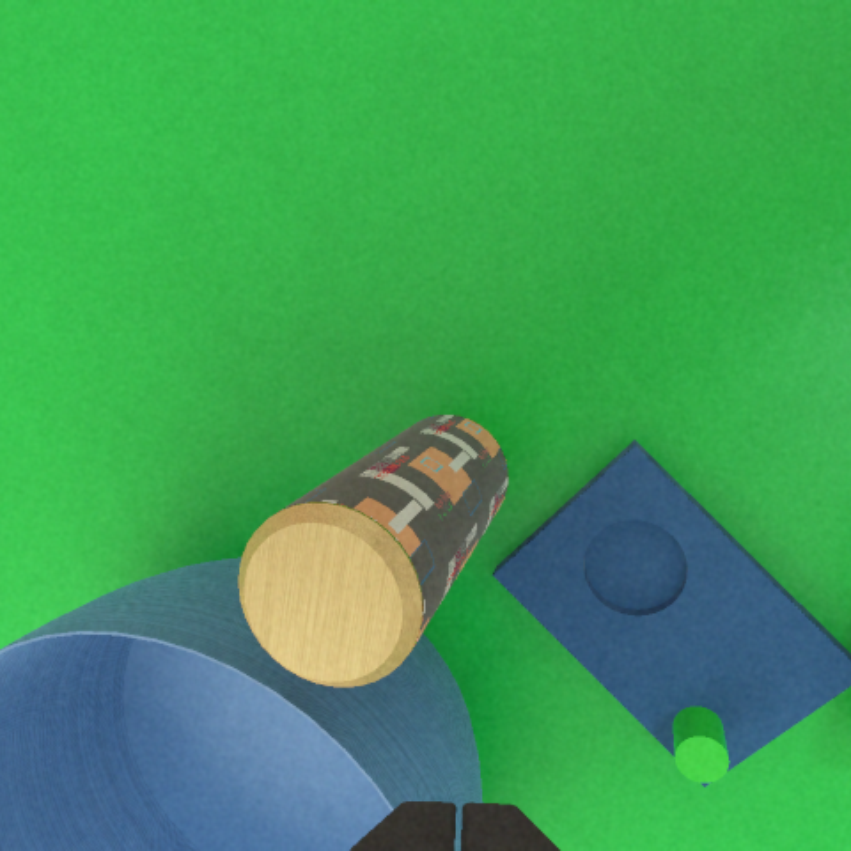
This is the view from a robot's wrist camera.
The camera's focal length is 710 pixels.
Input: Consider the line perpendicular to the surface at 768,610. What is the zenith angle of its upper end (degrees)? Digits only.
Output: 0
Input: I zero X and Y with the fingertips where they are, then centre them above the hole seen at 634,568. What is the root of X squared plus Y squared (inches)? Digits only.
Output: 2.1
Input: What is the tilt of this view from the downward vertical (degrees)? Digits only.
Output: 21
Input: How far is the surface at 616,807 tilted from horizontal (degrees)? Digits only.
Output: 0
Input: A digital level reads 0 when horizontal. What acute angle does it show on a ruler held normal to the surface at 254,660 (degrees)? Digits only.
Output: 0
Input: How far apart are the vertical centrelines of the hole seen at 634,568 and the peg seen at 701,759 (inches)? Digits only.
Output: 3.0
